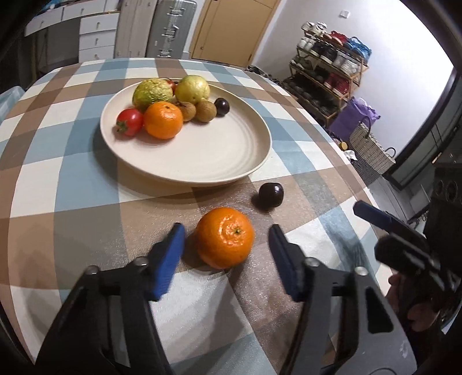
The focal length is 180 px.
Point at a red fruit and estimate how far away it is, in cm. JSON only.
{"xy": [129, 124], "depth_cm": 16.6}
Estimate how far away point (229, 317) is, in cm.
11.0
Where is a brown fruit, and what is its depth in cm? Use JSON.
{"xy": [206, 110], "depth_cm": 22.8}
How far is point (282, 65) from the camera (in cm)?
208.3
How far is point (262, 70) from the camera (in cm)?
245.4
